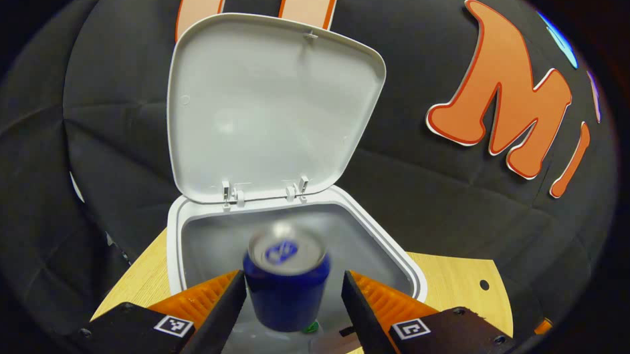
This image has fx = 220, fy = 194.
depth of the point at column 188, row 139
I need it in inches. Use a full sentence.
The range from the camera to the point at column 188, row 139 is 6.1 inches.

What's the 3D distance the point at column 126, row 97 to the point at column 384, row 165, in inches? Use a full sentence.
A straight line from the point at column 126, row 97 to the point at column 384, row 165 would be 20.4 inches long.

Range to the point at column 135, row 220, in inches? Use a full sentence.
The range from the camera to the point at column 135, row 220 is 20.4 inches.

Next, the distance between the point at column 188, row 139 and the point at column 364, row 81. I need it in inches. Use a full sentence.
Taking depth into account, the point at column 188, row 139 and the point at column 364, row 81 are 6.8 inches apart.

Please tell me whether the point at column 364, row 81 or the point at column 126, row 97 is farther from the camera. Use a full sentence.
As for the point at column 364, row 81 and the point at column 126, row 97, the farther away is the point at column 126, row 97.

Tell me which of the point at column 384, row 165 and the point at column 215, row 93 sits nearer to the lens. Use a full sentence.
Depth-wise, of the point at column 384, row 165 and the point at column 215, row 93, the nearer is the point at column 215, row 93.

